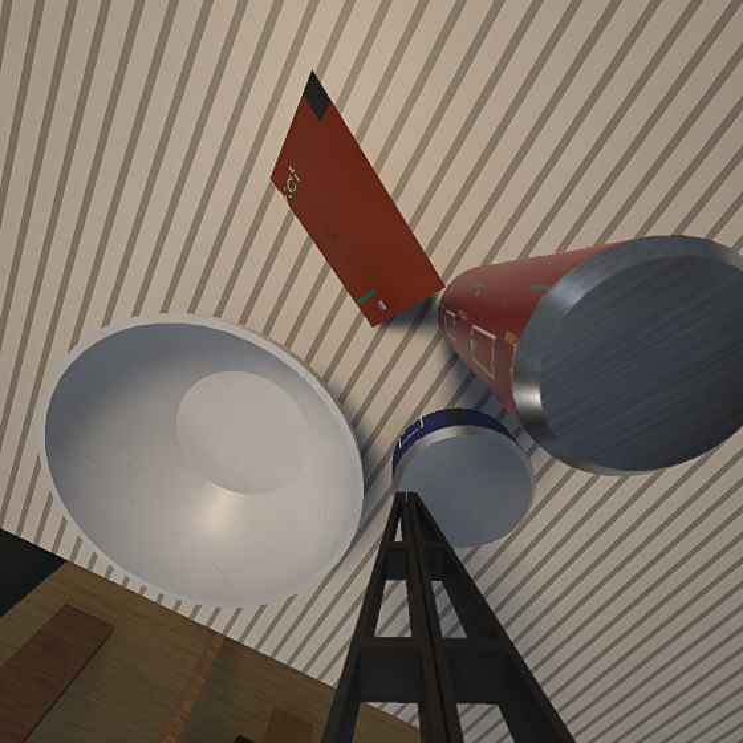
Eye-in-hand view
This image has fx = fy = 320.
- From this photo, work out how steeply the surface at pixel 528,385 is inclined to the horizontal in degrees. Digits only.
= 45
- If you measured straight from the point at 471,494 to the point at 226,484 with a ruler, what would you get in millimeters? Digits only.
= 171
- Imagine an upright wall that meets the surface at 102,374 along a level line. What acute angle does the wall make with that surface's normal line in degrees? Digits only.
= 62
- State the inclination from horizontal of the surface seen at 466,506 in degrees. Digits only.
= 0
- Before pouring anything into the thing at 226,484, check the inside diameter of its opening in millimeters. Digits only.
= 169
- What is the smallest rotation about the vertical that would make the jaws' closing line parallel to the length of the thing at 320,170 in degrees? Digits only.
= 55
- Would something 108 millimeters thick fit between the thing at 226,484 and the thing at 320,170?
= no
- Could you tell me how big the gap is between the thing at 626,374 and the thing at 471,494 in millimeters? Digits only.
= 34
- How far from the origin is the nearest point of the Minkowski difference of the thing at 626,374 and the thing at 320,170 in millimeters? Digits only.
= 6
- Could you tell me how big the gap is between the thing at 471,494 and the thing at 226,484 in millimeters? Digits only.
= 22
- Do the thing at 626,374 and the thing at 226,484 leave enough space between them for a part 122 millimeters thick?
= no
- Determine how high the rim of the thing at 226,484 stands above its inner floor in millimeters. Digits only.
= 52
